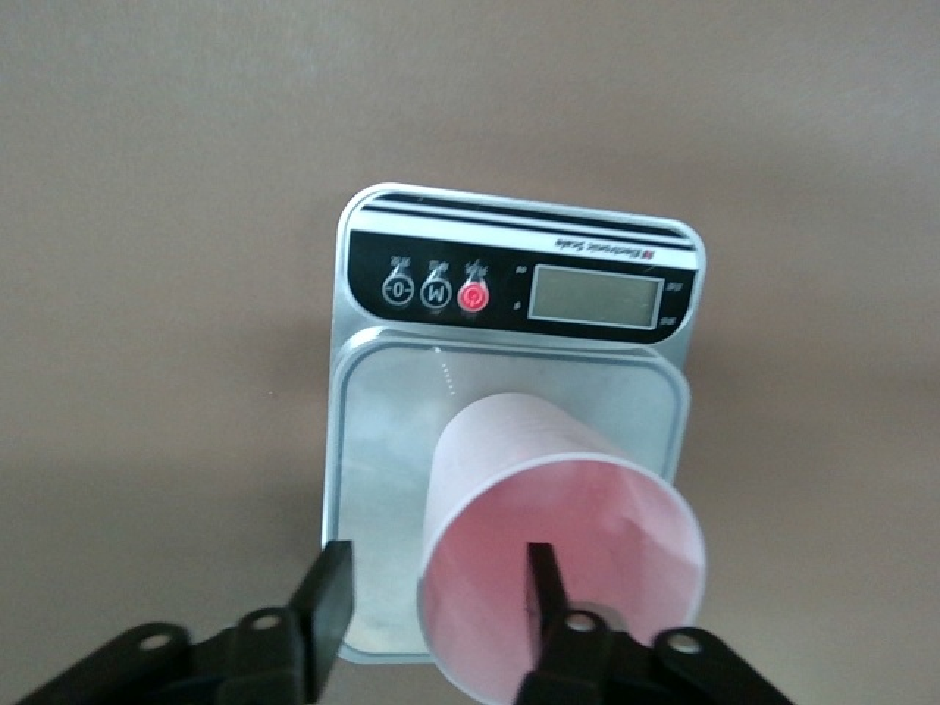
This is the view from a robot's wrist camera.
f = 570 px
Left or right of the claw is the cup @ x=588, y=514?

My answer: right.

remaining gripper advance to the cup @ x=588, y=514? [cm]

5.9 centimetres more.

